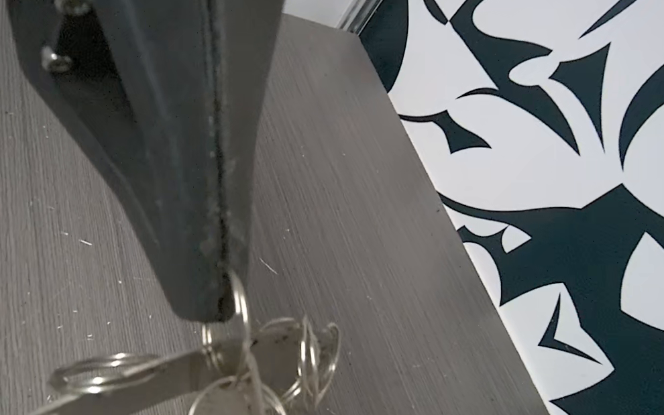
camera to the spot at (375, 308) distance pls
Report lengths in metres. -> Looks like 0.498 metres.
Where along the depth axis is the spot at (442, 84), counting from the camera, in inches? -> The depth is 30.2 inches.
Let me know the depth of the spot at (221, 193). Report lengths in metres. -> The depth is 0.087 metres.
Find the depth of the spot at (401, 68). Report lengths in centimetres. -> The spot at (401, 68) sits about 82.7 centimetres away.
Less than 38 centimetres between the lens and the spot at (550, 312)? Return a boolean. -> false
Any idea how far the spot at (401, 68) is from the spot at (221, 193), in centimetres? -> Roughly 78.0 centimetres.
